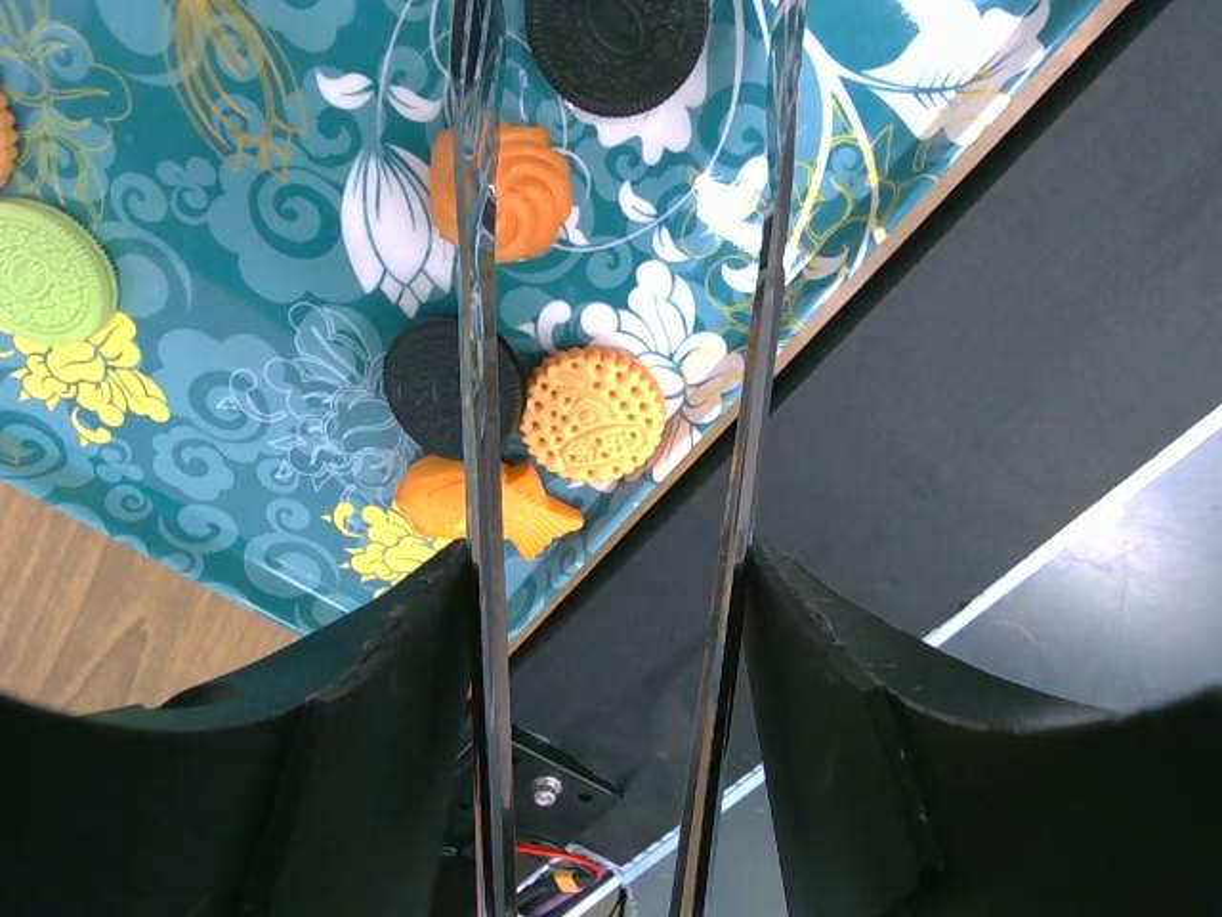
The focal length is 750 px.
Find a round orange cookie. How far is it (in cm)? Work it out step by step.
Position in the image: (596, 411)
Endpoints: (526, 403), (665, 428)
Apparent size = sqrt((665 - 526)^2 + (428 - 403)^2) = 141 px
Actual size: about 4.6 cm
Depth = focal length * actual size / apparent size = 750 * 4.6 / 141 = 24.5 cm
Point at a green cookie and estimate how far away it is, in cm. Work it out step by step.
Position in the image: (54, 272)
Endpoints: (60, 211), (60, 344)
Apparent size = 344 - 211 = 133 px
Actual size: about 4.2 cm
Depth = focal length * actual size / apparent size = 750 * 4.2 / 133 = 23.7 cm
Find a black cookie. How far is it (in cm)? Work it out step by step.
Position in the image: (615, 42)
Endpoints: (535, 59), (697, 59)
Apparent size = 697 - 535 = 162 px
Actual size: about 4.2 cm
Depth = focal length * actual size / apparent size = 750 * 4.2 / 162 = 19.4 cm
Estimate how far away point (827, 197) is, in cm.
22.2
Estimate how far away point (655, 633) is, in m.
0.305
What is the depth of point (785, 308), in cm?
23.1
